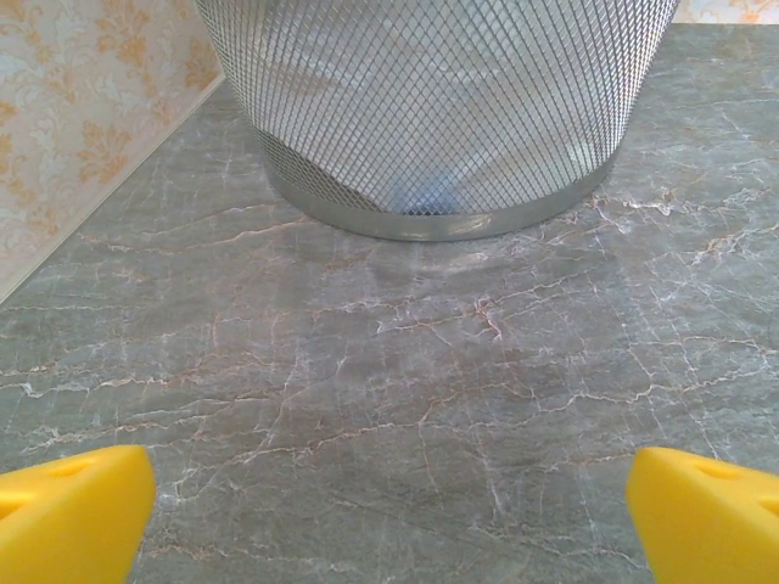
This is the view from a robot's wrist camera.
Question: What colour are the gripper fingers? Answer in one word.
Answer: Yellow

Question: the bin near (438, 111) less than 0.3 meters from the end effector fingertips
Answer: Yes.

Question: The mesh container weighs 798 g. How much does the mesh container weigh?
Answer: The mesh container weighs 798 g.

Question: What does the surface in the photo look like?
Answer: Grey marble-patterned surface with pale veins

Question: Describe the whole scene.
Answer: A round metal mesh container stands on a grey, veined surface that looks like marble. Behind it is a wall with pale wallpaper in an orange floral pattern. Two yellow gripper fingers reach in from the bottom corners.

